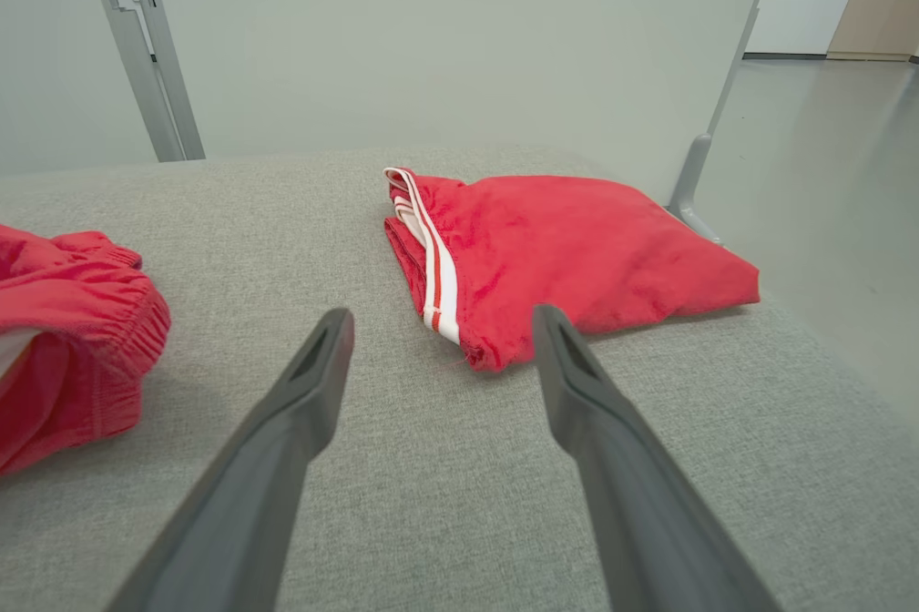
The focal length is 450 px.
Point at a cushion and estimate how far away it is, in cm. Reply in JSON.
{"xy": [444, 528], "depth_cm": 17.4}
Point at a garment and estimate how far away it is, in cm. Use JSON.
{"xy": [509, 243], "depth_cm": 27.6}
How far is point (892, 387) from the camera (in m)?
0.978
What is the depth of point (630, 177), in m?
0.951
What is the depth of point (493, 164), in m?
0.436
